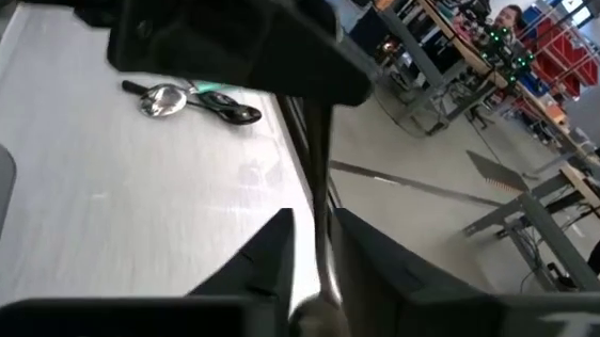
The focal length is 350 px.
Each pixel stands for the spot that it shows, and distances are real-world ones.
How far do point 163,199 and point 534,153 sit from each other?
608.0 cm

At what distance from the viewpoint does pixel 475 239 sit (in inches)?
111.93

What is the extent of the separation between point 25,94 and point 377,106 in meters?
3.217

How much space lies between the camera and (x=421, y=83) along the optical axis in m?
3.557

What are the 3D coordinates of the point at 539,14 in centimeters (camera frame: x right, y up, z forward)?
(311.4, 200.5, 460.6)

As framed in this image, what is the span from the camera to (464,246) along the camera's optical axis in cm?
265.0

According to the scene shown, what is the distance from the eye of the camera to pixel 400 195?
2.534m

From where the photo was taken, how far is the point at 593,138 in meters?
4.790

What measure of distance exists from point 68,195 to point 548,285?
118.45 inches

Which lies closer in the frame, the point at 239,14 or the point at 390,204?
the point at 239,14

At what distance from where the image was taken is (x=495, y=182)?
4028 millimetres

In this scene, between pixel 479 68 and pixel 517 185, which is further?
pixel 517 185

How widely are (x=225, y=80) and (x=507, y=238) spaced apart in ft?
12.224

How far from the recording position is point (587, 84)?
15.333ft

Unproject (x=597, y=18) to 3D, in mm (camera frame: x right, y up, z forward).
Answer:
(3724, 1879, 4474)

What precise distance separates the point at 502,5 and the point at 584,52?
4.390 feet

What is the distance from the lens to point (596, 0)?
14.421 feet

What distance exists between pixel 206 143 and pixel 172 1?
0.995 feet

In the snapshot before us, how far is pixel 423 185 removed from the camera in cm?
287.4

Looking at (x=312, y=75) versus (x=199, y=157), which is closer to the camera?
(x=312, y=75)

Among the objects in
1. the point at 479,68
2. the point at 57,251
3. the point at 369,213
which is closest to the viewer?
the point at 57,251

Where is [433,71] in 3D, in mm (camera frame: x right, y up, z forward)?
(1179, 852, 3112)

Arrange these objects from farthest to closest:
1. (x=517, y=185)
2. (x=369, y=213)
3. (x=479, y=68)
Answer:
(x=517, y=185), (x=479, y=68), (x=369, y=213)
